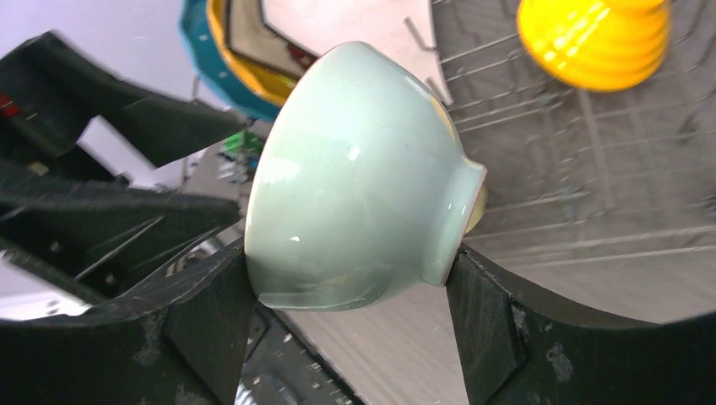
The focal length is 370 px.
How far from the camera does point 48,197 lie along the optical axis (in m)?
0.155

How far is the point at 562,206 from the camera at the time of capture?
1.174 ft

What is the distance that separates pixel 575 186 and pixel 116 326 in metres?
0.391

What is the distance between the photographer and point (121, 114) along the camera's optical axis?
9.52 inches

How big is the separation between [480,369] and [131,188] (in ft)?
0.565

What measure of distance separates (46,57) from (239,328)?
0.703 ft

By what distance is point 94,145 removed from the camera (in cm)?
60.8

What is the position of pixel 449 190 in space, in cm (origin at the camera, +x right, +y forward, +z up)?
(3.0, 12.1, 0.4)

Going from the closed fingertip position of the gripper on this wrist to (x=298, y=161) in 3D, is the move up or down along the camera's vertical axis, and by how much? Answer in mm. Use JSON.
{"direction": "up", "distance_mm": 29}

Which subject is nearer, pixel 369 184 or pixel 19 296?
pixel 369 184

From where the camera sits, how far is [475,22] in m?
0.451

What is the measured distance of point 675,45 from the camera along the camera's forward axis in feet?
1.123

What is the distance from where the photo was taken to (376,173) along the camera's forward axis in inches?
4.35

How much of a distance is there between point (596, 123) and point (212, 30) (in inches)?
16.73

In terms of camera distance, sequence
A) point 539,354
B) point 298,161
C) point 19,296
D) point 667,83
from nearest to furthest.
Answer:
point 539,354 → point 298,161 → point 667,83 → point 19,296

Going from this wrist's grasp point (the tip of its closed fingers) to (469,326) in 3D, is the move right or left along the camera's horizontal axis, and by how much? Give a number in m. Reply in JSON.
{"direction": "right", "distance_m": 0.037}

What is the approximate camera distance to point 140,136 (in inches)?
10.03

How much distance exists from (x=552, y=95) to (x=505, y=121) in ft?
0.173

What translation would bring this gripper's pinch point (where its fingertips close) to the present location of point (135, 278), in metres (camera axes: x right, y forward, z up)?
(-0.117, 0.045, -0.023)

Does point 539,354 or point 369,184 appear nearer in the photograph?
point 539,354

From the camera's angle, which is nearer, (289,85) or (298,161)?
(298,161)

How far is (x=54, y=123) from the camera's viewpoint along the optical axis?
0.209 meters

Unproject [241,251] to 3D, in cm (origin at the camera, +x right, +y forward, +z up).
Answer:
(-4.0, 12.3, -1.6)

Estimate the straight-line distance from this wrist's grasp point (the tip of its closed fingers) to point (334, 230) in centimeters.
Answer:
3.8

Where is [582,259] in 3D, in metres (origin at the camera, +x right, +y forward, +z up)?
(0.208, 0.339, -0.052)

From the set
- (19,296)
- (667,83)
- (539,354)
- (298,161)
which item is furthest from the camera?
(19,296)

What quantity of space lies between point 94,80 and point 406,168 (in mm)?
222
